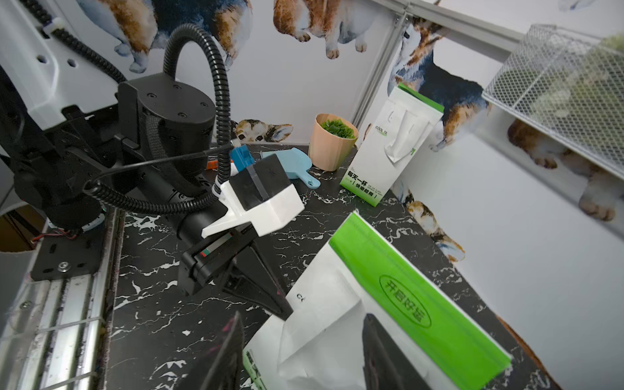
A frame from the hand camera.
| measured depth of the point at column 112, row 304 | 31 centimetres |
| the point at column 173, row 255 to the point at column 112, row 304 dist | 9 centimetres |
| depth at the point at column 358, row 374 | 16 centimetres |
| nearer item, the point at column 86, row 337 vs the point at column 503, row 34 | the point at column 86, row 337 |
| the point at column 133, row 348 z distance from camera | 27 centimetres |
| the point at column 173, row 255 range from camera | 37 centimetres |
